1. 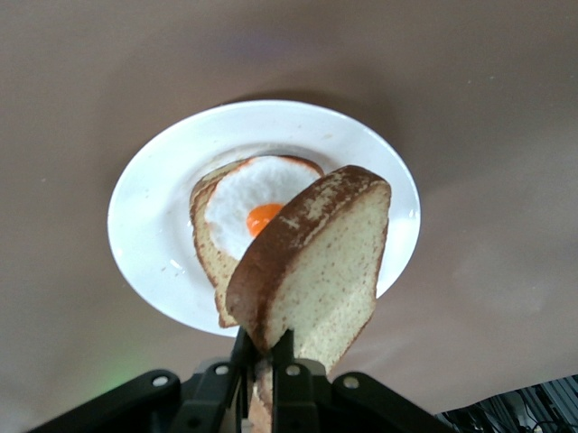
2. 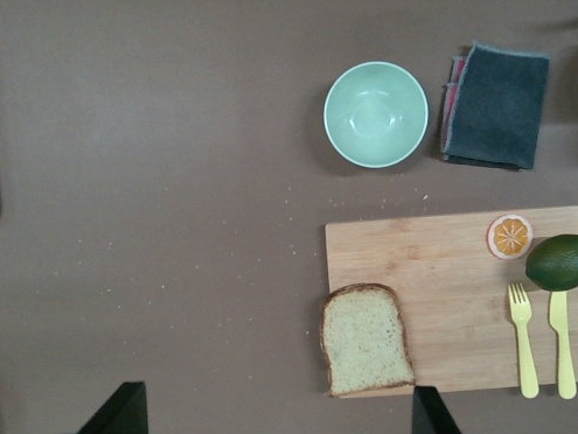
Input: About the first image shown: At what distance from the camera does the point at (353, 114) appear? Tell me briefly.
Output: Looking through the camera, the point at (353, 114) is about 23.8 centimeters away.
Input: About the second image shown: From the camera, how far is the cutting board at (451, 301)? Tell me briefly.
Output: The range from the camera to the cutting board at (451, 301) is 57.2 centimeters.
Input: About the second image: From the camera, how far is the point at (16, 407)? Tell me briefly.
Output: Looking through the camera, the point at (16, 407) is about 65.2 centimeters away.
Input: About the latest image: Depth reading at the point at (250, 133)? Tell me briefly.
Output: The estimated depth of the point at (250, 133) from the camera is 58.5 centimeters.
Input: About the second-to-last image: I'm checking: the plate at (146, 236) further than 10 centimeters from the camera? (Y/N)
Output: Y
